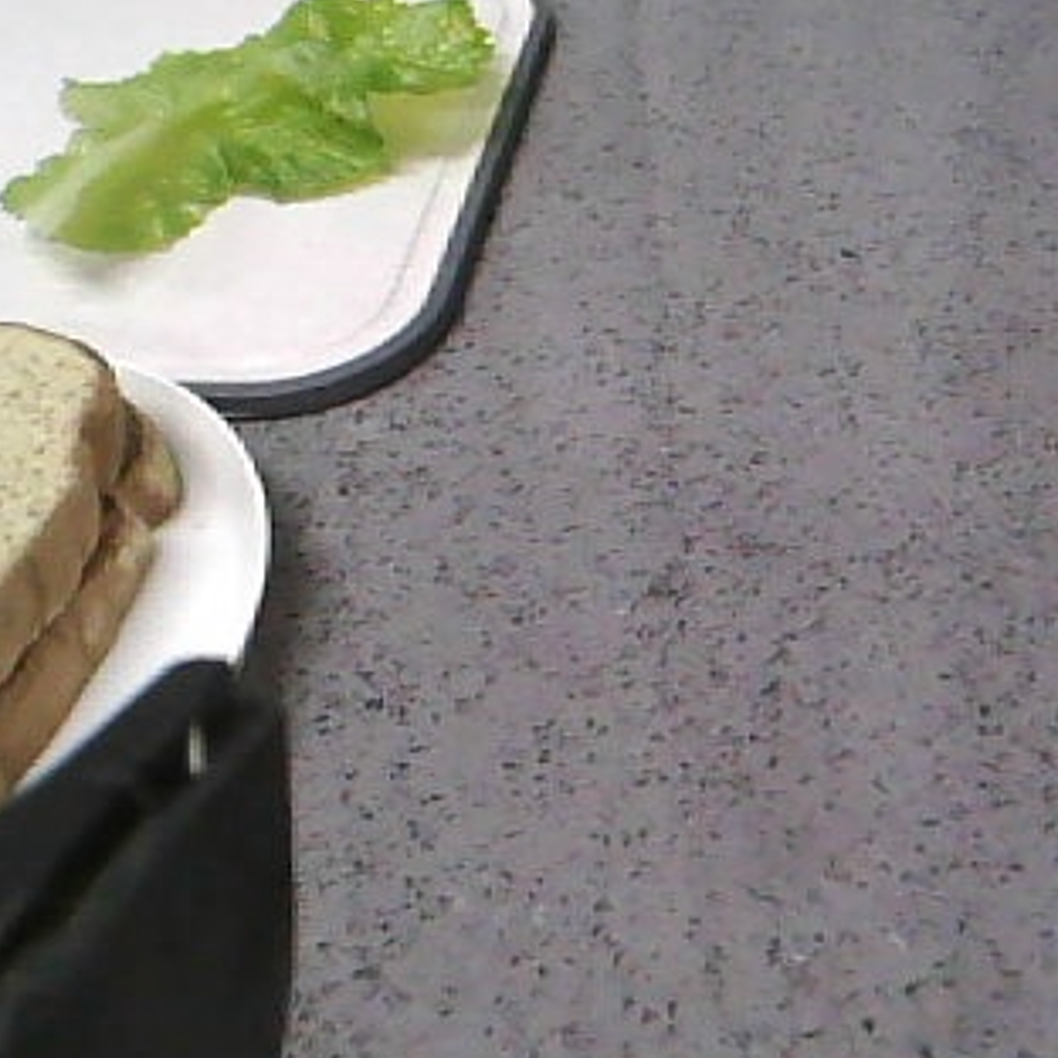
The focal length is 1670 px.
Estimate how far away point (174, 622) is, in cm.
34.9
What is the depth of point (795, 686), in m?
0.334
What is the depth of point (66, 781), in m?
0.094
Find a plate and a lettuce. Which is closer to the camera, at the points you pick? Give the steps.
Plate: at (198, 598), depth ~ 35.1 cm
Lettuce: at (266, 116), depth ~ 48.9 cm
Depths: 35.1 < 48.9
Closer: plate
